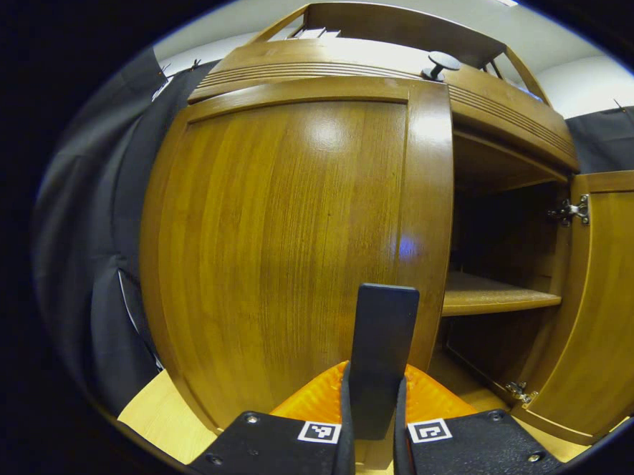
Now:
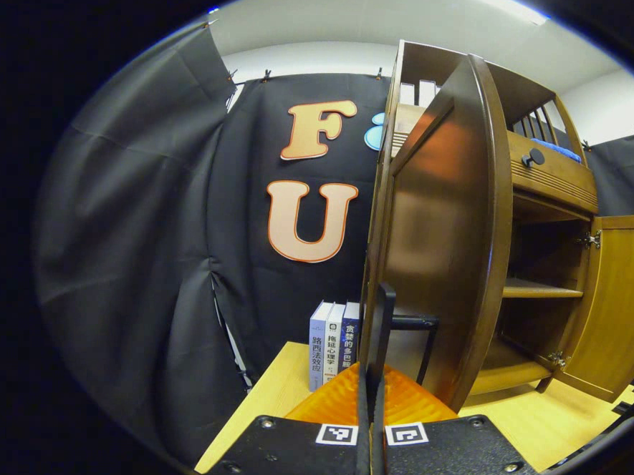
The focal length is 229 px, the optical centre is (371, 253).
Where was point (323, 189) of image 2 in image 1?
hidden
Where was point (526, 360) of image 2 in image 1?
[480, 387]
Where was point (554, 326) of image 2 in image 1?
[515, 349]
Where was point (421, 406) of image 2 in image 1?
on the gripper
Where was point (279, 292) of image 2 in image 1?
hidden
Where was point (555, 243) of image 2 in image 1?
[515, 221]
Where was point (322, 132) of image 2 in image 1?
hidden
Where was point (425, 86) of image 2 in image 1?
[306, 30]
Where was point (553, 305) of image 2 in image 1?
[513, 317]
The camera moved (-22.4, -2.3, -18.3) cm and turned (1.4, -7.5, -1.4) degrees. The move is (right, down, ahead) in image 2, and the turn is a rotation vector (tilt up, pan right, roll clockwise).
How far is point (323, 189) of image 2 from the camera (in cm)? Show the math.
In image 1: hidden, so can't triangulate
Depth ≈ 75.1 cm
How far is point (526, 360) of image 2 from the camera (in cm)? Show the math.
In image 1: (480, 387)
Lens distortion: too large to triangulate
Depth ≈ 54.2 cm
